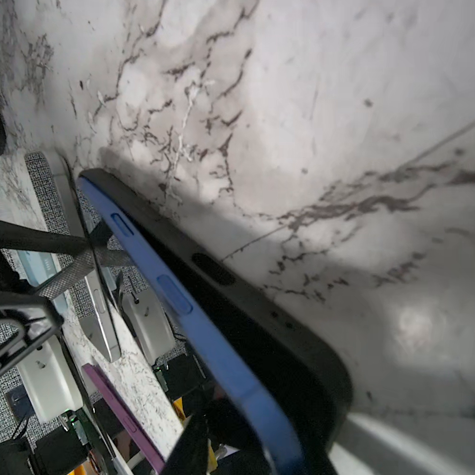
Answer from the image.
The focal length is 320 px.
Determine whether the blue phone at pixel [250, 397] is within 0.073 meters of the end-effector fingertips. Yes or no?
yes
